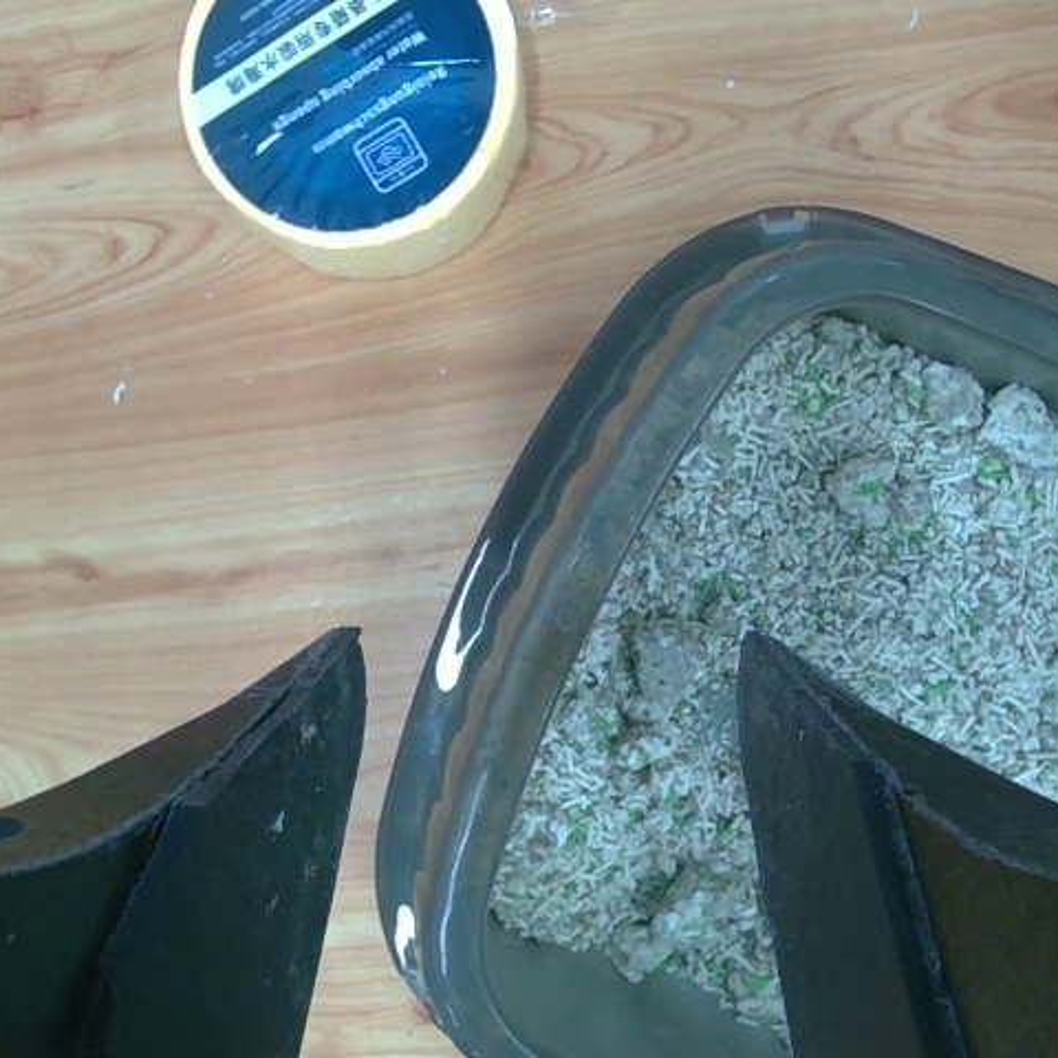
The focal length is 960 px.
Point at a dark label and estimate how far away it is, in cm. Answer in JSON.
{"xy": [344, 100], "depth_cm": 28.8}
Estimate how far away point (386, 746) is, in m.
0.330
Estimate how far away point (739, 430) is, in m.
0.310
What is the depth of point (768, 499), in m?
0.313
